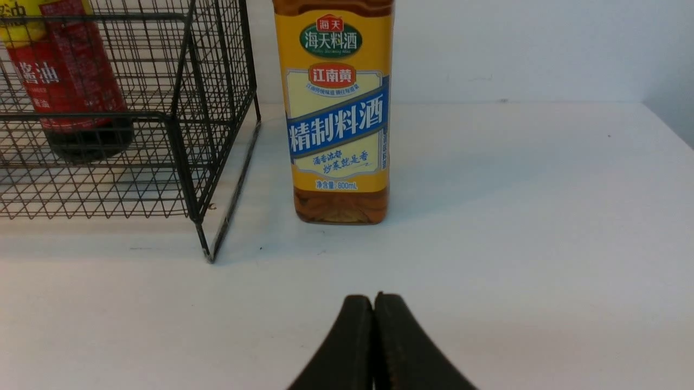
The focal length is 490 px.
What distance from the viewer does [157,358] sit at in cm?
29.4

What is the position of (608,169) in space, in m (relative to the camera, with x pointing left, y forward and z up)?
(-0.231, 0.455, 0.032)

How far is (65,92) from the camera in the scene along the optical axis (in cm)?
36.4

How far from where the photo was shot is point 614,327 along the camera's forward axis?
1.012 ft

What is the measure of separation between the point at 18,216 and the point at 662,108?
0.665 meters

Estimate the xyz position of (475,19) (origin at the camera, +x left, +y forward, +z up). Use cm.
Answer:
(-12.4, 51.9, 19.4)

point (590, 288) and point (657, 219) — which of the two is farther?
point (657, 219)

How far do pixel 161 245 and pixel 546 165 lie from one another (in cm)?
34.5

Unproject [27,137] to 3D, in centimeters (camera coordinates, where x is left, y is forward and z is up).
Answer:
(34.0, 50.8, 6.9)

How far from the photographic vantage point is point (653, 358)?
0.290 metres

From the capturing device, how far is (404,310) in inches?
4.16

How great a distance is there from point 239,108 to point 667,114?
488mm

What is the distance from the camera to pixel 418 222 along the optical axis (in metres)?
0.396

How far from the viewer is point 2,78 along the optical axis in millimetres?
567

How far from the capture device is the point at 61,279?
1.137 ft

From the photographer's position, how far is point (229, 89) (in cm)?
44.1

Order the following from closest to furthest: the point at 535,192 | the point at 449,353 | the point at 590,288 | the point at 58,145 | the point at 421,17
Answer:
the point at 449,353, the point at 590,288, the point at 58,145, the point at 535,192, the point at 421,17

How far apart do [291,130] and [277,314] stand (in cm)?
12.7

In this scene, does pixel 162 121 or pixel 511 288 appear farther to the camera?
pixel 511 288

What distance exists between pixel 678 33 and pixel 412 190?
0.348 m

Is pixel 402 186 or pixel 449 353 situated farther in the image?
pixel 402 186

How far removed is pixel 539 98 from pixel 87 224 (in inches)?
18.98

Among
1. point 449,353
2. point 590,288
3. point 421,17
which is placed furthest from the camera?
point 421,17
